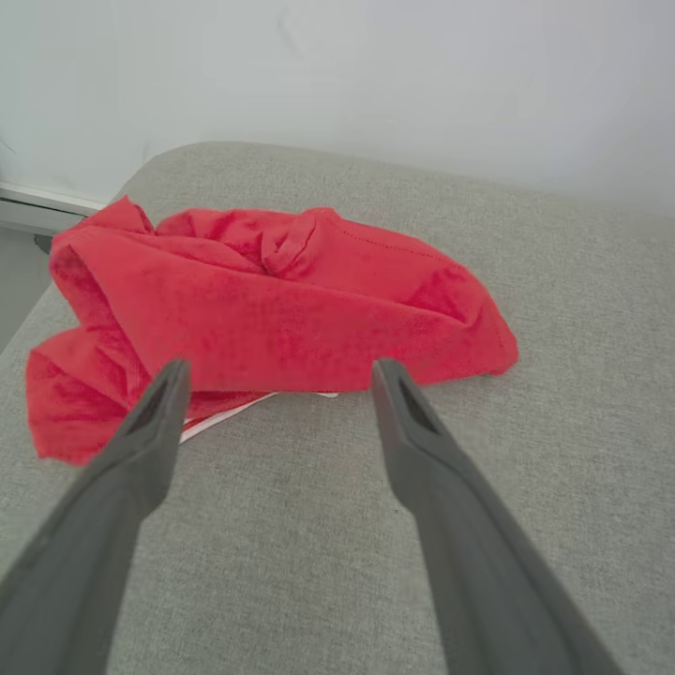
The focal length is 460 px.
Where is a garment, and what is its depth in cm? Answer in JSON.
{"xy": [269, 300], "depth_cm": 19.4}
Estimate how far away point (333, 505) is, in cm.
20.4
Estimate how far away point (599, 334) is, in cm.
24.9
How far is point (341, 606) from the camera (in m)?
0.184
